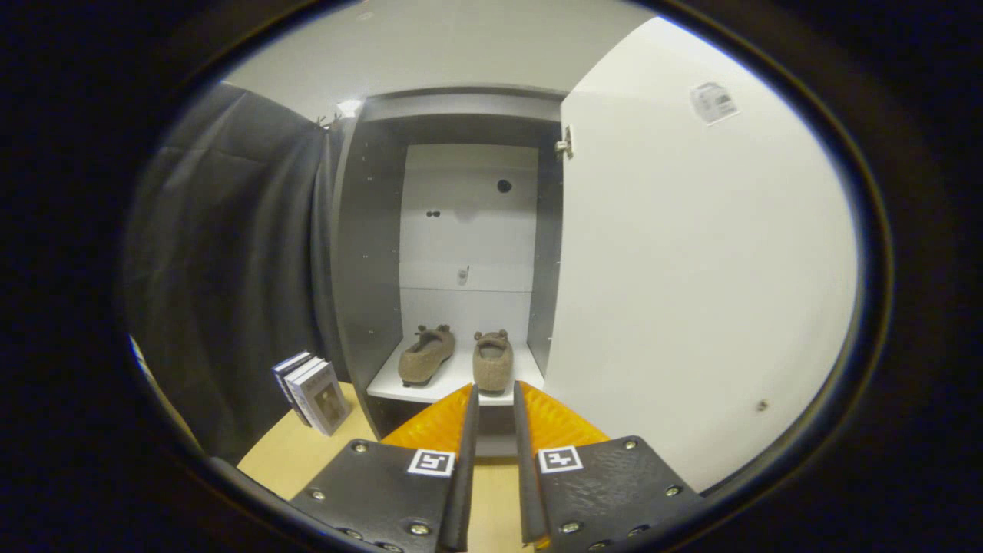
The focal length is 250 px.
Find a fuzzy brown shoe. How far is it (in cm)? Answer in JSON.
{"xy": [493, 348], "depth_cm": 51.6}
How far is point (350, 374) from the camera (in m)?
0.365
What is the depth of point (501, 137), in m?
0.485
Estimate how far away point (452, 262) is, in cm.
62.8
